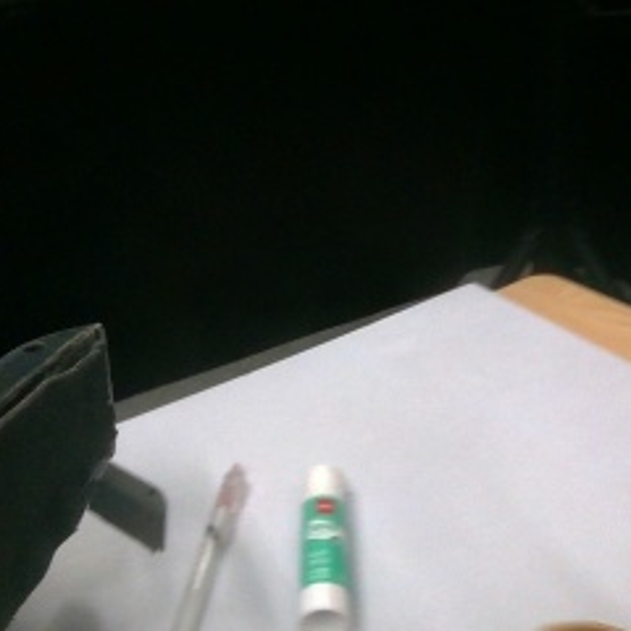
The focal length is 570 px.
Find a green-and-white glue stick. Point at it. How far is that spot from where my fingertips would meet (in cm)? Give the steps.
Where the fingertips would meet: at (375, 348), depth ≈ 11.2 cm
Green-and-white glue stick: at (327, 540), depth ≈ 30.6 cm
Ahead = object depth − fingertip depth = 30.6 − 11.2 = 19.4 cm
Right of the fingertips ≈ -1.0 cm
Down from the fingertips ≈ 11.4 cm
Total distance = √(ahead² + right² + down²) = √(19.4² + (-1.0)² + 11.4²) = 22.5 cm
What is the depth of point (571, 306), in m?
0.551
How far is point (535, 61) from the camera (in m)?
1.318
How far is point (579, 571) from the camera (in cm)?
29.4
